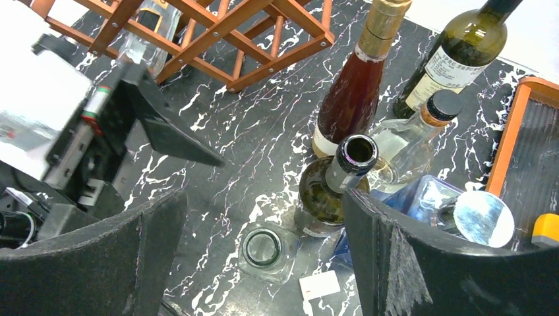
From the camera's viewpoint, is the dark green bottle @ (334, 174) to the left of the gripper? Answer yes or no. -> No
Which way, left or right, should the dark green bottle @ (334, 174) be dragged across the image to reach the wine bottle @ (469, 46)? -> Right
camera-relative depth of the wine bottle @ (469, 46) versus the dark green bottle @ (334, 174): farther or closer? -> Farther
